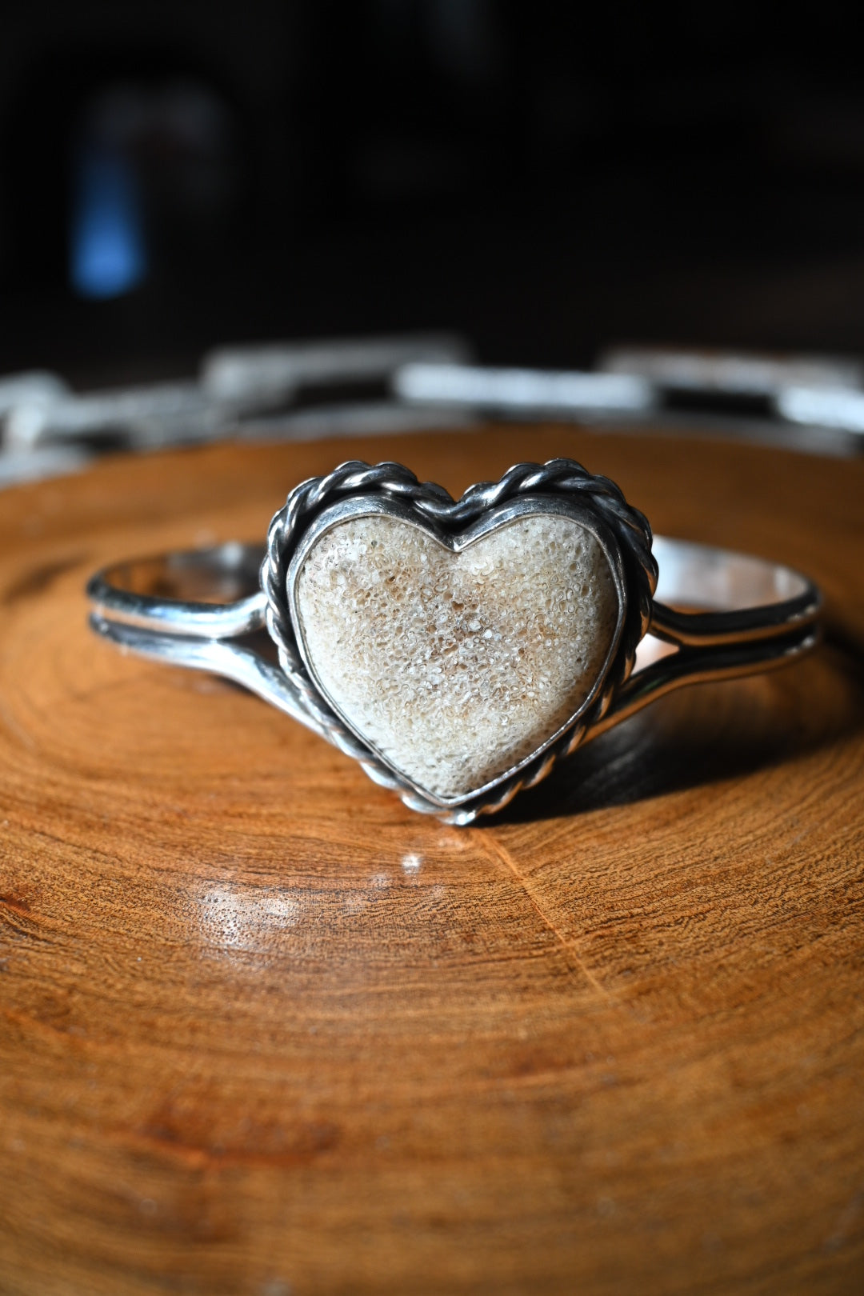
- How far apart, point to point, are the silver band at (x=673, y=651) and the heart shaped stone at (x=458, y=639) in metres? Use a full sentence.
- In the real scene, the silver band at (x=673, y=651) and the heart shaped stone at (x=458, y=639) are separated by 0.022 m, point to point.
- How far does the camera sit from the heart shaped stone at (x=458, y=639) in metres? Use a full sentence.
- In this image, the depth of the heart shaped stone at (x=458, y=639) is roughly 0.149 m.
- Range to the silver band at (x=673, y=651) in metres? Use a full sentence.
- As far as I can tell, the silver band at (x=673, y=651) is 0.162 m from the camera.
- What's the difference between how far the point at (x=177, y=717) is and how far the point at (x=329, y=886) is from the camera in metres? Use a full sentence.
- The additional distance from the camera to the point at (x=177, y=717), beyond the point at (x=329, y=886), is 0.031 m.
- Camera distance of the silver cuff bracelet at (x=460, y=620) in metres? Use a full sentence.
- Measured from the camera, the silver cuff bracelet at (x=460, y=620) is 0.148 m away.
- How far away does the silver bezel setting at (x=449, y=529) sit from the point where this was shot in metres? Use a full sentence.
- The range from the camera to the silver bezel setting at (x=449, y=529) is 0.148 m.
- Please tell me the depth of the point at (x=253, y=1062) as seen from the camera. (Unit: metres) Use a full sentence.
- The picture puts the point at (x=253, y=1062) at a depth of 0.132 m.
